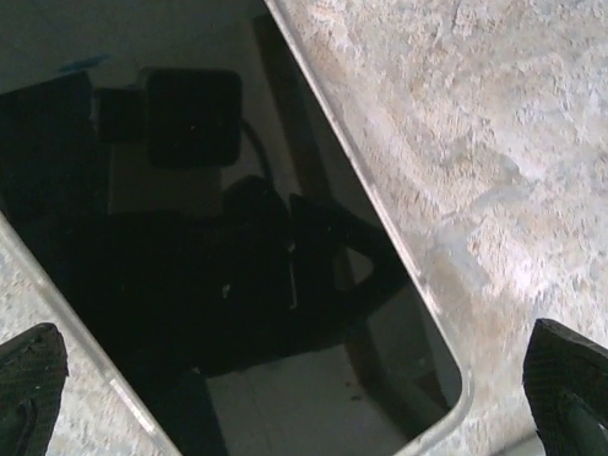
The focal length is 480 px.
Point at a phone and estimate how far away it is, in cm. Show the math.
Location: (102, 66)
Endpoints: (53, 281), (330, 126)
Size in the image = √((330 − 53)² + (281 − 126)²) = 317 px
Physical size ≈ 6.9 cm
Distance = focal length × physical size / size in the image = 480 × 6.9 / 317 = 10.4 cm
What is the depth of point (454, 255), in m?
0.136
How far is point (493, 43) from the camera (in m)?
0.128
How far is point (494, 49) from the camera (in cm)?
12.9
